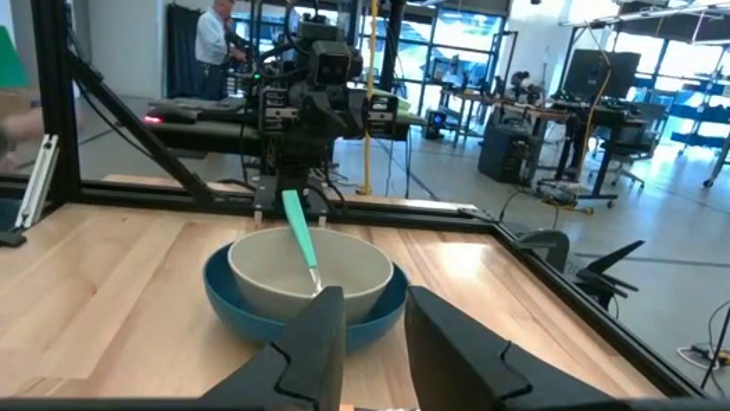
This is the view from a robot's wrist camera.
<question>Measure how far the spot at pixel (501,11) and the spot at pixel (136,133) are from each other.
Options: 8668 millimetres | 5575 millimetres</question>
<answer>5575 millimetres</answer>
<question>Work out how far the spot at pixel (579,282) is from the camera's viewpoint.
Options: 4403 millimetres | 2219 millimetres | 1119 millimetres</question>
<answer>1119 millimetres</answer>
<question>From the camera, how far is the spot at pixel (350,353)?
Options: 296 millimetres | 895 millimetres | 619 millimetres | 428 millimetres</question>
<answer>428 millimetres</answer>
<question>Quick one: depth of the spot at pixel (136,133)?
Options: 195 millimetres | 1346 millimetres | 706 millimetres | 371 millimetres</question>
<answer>706 millimetres</answer>
